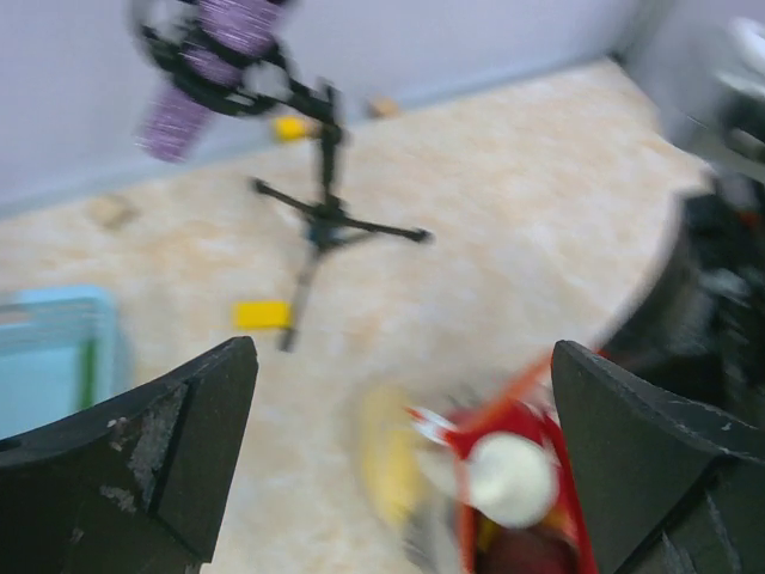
### Is the blue basket at pixel column 1, row 361 left or right of the robot hand?
Left

### The blue basket at pixel column 1, row 361: how far in front of the fingers, along the direction the hand points?
About 0.151m

